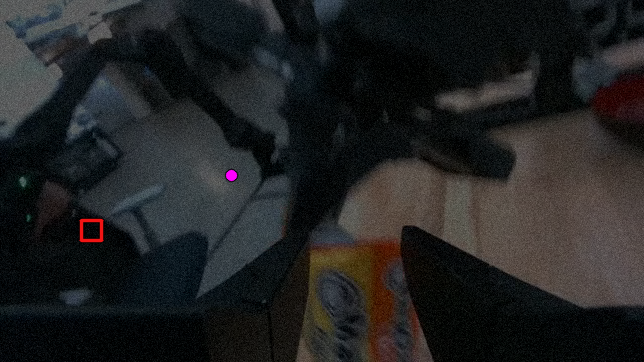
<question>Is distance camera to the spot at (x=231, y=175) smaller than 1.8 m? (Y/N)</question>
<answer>N</answer>
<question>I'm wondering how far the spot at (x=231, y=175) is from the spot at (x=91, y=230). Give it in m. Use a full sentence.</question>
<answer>Measured in 3D, the distance from the spot at (x=91, y=230) to the spot at (x=231, y=175) is 2.13 m.</answer>
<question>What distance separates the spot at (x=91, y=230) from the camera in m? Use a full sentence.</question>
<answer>The spot at (x=91, y=230) sits 1.38 m from the camera.</answer>
